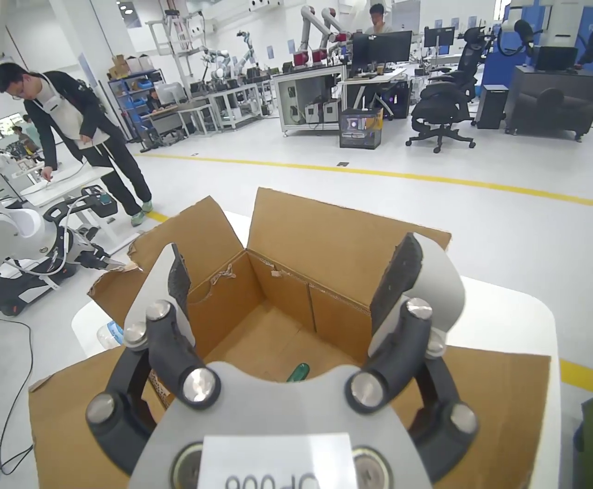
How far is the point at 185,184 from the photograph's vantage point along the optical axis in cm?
293.3

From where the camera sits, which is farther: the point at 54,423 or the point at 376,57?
the point at 376,57

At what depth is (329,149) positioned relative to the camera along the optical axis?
2.936 metres

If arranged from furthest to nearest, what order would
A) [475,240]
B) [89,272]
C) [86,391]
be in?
[89,272], [475,240], [86,391]

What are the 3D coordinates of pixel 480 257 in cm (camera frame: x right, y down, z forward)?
(115.0, 11.4, 122.1)

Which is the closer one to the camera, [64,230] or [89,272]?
[64,230]

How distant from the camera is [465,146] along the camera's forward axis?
2.333m

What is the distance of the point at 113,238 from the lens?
1951 mm

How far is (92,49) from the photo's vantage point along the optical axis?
13.617ft

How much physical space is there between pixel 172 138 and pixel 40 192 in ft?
12.881

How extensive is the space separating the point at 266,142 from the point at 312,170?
1.522 meters

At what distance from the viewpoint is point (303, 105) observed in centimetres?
344.8

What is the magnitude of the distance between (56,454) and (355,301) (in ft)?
1.174

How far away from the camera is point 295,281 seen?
1.181 feet

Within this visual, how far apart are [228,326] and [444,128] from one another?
9.974ft

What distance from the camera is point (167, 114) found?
4971 mm

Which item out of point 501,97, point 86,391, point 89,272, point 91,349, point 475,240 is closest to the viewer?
point 86,391

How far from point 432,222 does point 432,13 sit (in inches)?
211.70

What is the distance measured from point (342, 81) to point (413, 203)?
6.501 feet

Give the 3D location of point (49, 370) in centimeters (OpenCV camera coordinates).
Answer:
(-129.2, 73.7, 113.7)

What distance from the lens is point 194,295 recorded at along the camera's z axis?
14.98 inches

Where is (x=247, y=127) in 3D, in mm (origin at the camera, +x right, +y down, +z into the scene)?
(-799, -2385, 4774)

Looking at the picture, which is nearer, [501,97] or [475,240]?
[475,240]
